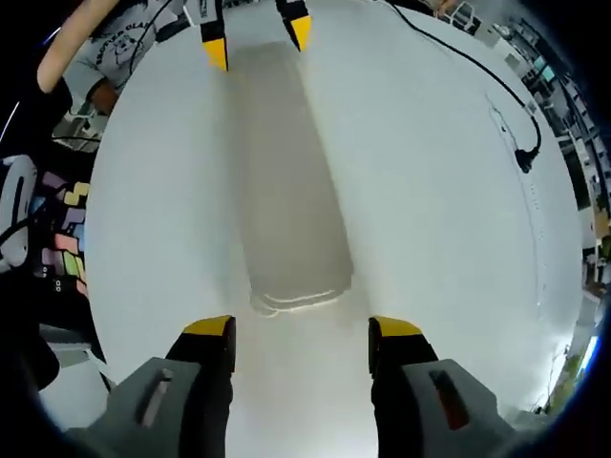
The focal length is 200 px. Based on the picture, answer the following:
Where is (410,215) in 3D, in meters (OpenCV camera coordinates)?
(0.078, -0.010, 0.133)

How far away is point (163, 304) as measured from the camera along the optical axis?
0.125 m

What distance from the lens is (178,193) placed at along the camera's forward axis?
0.139 metres

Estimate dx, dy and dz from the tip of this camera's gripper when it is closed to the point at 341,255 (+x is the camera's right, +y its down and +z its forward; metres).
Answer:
(0.014, -0.038, 0.002)

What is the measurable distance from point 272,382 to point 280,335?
42 mm

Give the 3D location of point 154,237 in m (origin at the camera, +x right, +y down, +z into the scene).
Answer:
(-0.124, 0.007, 0.134)

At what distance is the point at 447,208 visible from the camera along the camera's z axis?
13.3 centimetres

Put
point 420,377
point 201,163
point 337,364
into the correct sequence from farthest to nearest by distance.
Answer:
point 201,163, point 337,364, point 420,377

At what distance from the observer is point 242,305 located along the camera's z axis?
125mm

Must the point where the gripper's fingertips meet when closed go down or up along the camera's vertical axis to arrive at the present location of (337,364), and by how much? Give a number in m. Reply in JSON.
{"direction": "down", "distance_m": 0.040}

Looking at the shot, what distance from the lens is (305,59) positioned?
0.538 ft

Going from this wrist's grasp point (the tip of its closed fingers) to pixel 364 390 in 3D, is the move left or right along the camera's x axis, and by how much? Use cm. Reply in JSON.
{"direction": "right", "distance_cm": 3.5}

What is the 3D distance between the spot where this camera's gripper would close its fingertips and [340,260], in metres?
0.037

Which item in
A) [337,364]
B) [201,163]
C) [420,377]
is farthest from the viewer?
[201,163]

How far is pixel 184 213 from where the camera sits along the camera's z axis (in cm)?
13.6

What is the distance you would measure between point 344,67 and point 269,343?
0.262m

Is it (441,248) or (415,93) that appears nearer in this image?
(441,248)

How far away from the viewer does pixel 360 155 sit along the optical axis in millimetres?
141

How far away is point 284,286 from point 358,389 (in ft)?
0.332

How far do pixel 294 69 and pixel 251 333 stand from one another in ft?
0.795

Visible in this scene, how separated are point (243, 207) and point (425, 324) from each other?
6.33 inches

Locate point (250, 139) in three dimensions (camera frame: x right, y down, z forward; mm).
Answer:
(-42, -70, 145)

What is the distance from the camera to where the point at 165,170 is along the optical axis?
14.3 centimetres

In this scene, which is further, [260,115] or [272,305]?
[260,115]

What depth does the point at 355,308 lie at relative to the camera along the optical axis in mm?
123

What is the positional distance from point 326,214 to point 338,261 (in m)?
0.033
